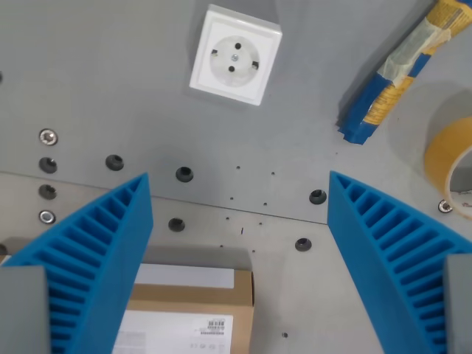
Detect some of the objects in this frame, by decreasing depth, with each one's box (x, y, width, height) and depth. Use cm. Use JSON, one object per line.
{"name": "cardboard box", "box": [113, 264, 141, 90], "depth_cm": 45.1}
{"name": "yellow tape roll", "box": [425, 117, 47, 103], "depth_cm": 41.0}
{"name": "white power socket", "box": [190, 4, 92, 101], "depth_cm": 37.1}
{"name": "blue and yellow package", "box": [339, 0, 133, 145], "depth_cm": 36.0}

